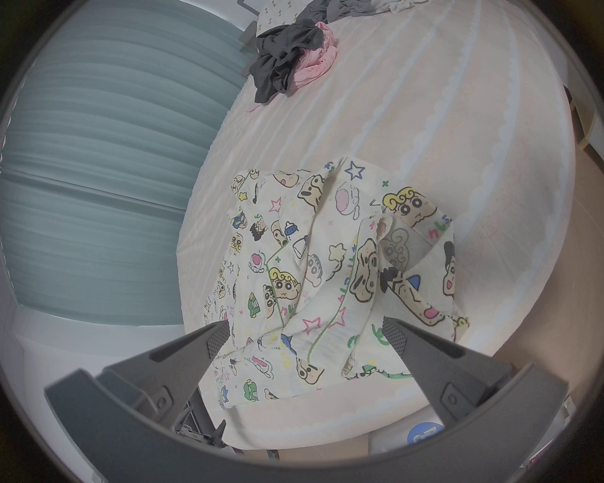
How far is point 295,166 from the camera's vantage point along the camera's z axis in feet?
0.87

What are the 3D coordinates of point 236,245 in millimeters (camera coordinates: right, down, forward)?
(-141, 10, 340)

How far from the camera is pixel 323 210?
7.86 inches

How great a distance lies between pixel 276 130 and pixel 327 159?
0.21m

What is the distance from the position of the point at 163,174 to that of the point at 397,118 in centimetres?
156.1

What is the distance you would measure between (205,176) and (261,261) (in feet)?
2.68

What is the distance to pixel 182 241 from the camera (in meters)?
0.98

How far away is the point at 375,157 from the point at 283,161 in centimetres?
18.2

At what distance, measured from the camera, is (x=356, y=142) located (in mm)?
187

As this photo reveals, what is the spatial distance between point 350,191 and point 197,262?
2.249ft

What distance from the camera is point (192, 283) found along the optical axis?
2.105 feet

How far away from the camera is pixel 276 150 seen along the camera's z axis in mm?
315

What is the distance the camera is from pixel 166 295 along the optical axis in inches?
61.34

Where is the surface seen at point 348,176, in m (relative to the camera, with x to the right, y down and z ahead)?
(0.056, -0.077, 0.183)

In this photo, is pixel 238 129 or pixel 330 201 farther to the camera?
pixel 238 129

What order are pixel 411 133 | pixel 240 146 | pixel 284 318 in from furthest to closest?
pixel 240 146
pixel 284 318
pixel 411 133

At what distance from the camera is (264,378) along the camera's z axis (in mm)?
216

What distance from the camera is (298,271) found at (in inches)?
8.26

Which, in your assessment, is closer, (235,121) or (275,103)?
(275,103)

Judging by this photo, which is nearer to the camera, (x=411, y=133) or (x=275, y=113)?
(x=411, y=133)

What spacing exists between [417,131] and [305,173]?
0.16 m

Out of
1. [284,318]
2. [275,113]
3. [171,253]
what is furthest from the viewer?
[171,253]

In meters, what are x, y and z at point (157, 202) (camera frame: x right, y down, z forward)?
(-1.231, -0.327, 1.083)
